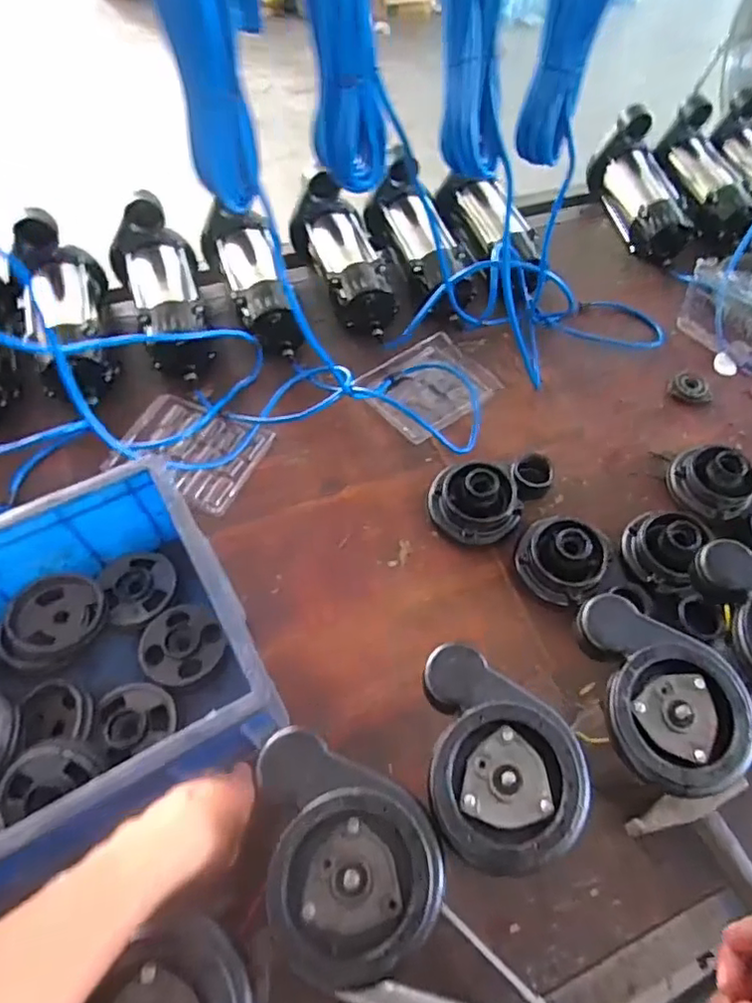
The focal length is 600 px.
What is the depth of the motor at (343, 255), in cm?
94.6
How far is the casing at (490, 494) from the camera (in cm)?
76.0
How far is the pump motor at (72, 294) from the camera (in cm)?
83.9
